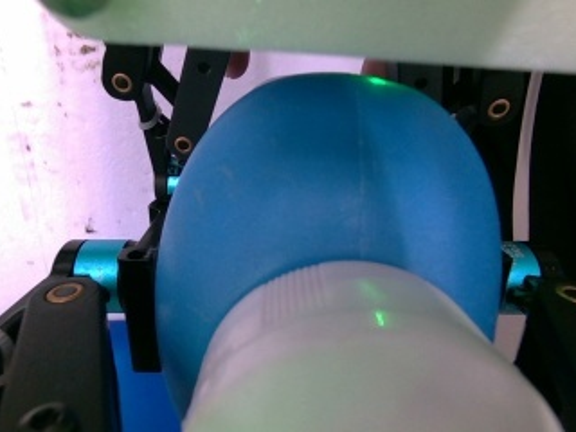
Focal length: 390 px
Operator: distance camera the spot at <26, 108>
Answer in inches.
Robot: 10.7 in
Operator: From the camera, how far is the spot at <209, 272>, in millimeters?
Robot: 80 mm
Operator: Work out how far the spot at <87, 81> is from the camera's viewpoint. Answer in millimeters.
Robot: 272 mm
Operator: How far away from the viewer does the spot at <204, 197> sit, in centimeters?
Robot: 8.2 cm
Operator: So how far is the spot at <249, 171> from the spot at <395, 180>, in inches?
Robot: 1.2 in
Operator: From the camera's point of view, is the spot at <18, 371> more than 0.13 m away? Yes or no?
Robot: no
